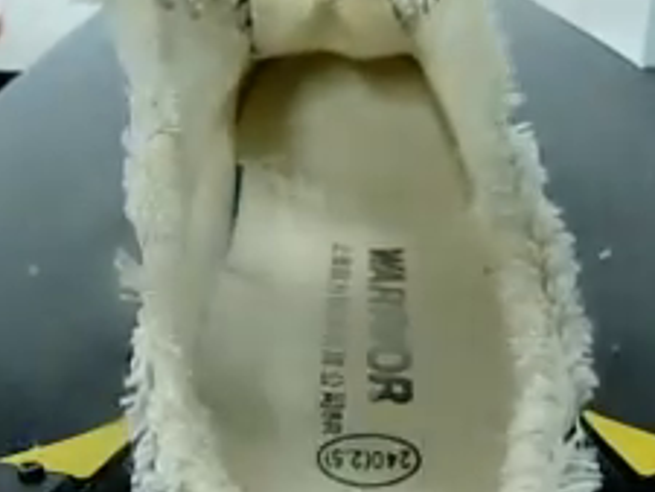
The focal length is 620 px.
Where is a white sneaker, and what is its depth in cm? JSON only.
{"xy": [362, 377], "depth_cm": 11.4}
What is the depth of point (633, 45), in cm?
34.1
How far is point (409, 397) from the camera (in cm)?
11.0
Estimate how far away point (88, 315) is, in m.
0.162
